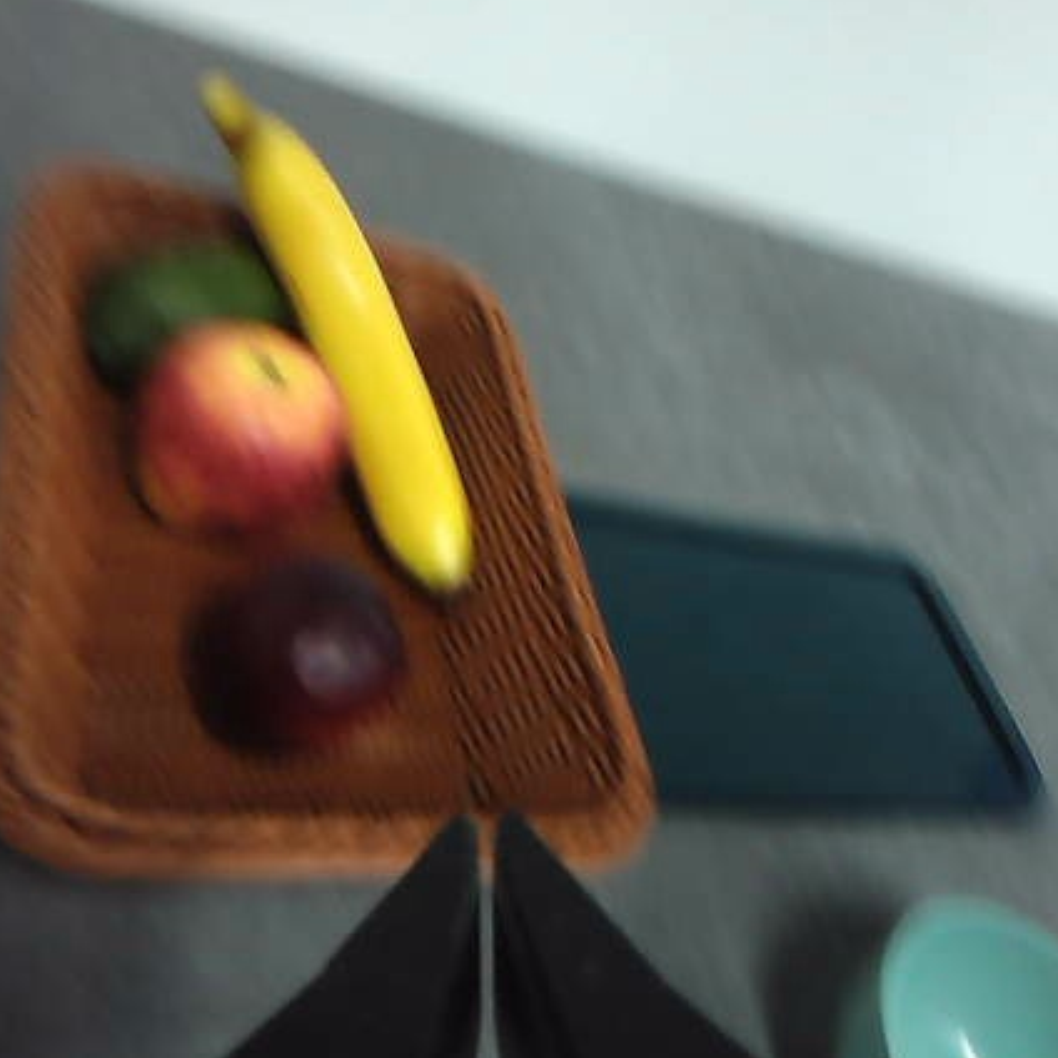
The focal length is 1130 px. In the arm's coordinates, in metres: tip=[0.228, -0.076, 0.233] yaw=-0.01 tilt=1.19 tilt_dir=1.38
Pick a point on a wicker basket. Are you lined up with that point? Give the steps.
Wicker basket: at (101, 772)
Spot straight below the gripper: below the image
Gap right in the image ~ -0.037 m
Gap up in the image ~ 0.131 m
Image right, in the arm's axes = (cos(yaw), sin(yaw)) = (cos(-0.01), sin(-0.01)) = (1.000, -0.010)
Image up, in the arm's axes = (-sin(yaw), cos(yaw)) = (0.010, 1.000)
Move = gap right * image right + gap up * image up = -0.037 * (1.000, -0.010) + 0.131 * (0.010, 1.000) = (-0.036, 0.131) m
New position = tip + move = (0.228, -0.076) + (-0.036, 0.131) = (0.192, 0.055) m
Distance to move = sqrt((-0.036)**2 + 0.131**2) = 0.136 m
Lined up (within 0.02 m)? 0.136 >= 0.02, so no
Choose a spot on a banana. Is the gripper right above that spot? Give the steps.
Banana: at (315, 248)
Spot straight below the gripper: below the image
Gap right in the image ~ -0.018 m
Gap up in the image ~ 0.317 m
Image right, in the arm's axes = (cos(yaw), sin(yaw)) = (cos(-0.01), sin(-0.01)) = (1.000, -0.010)
Image up, in the arm's axes = (-sin(yaw), cos(yaw)) = (0.010, 1.000)
Move = gap right * image right + gap up * image up = -0.018 * (1.000, -0.010) + 0.317 * (0.010, 1.000) = (-0.015, 0.317) m
New position = tip + move = (0.228, -0.076) + (-0.015, 0.317) = (0.213, 0.241) m
Distance to move = sqrt((-0.015)**2 + 0.317**2) = 0.317 m
Lined up (within 0.02 m)? 0.317 >= 0.02, so no
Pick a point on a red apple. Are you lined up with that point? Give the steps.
Red apple: at (238, 410)
Spot straight below the gripper: below the image
Gap right in the image ~ -0.030 m
Gap up in the image ~ 0.225 m
Image right, in the arm's axes = (cos(yaw), sin(yaw)) = (cos(-0.01), sin(-0.01)) = (1.000, -0.010)
Image up, in the arm's axes = (-sin(yaw), cos(yaw)) = (0.010, 1.000)
Move = gap right * image right + gap up * image up = -0.030 * (1.000, -0.010) + 0.225 * (0.010, 1.000) = (-0.028, 0.225) m
New position = tip + move = (0.228, -0.076) + (-0.028, 0.225) = (0.200, 0.149) m
Distance to move = sqrt((-0.028)**2 + 0.225**2) = 0.227 m
Lined up (within 0.02 m)? 0.227 >= 0.02, so no
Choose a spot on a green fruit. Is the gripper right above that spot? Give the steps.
Green fruit: at (173, 288)
Spot straight below the gripper: below the image
Gap right in the image ~ -0.061 m
Gap up in the image ~ 0.290 m
Image right, in the arm's axes = (cos(yaw), sin(yaw)) = (cos(-0.01), sin(-0.01)) = (1.000, -0.010)
Image up, in the arm's axes = (-sin(yaw), cos(yaw)) = (0.010, 1.000)
Move = gap right * image right + gap up * image up = -0.061 * (1.000, -0.010) + 0.290 * (0.010, 1.000) = (-0.058, 0.291) m
New position = tip + move = (0.228, -0.076) + (-0.058, 0.291) = (0.170, 0.215) m
Distance to move = sqrt((-0.058)**2 + 0.291**2) = 0.297 m
Lined up (within 0.02 m)? 0.297 >= 0.02, so no
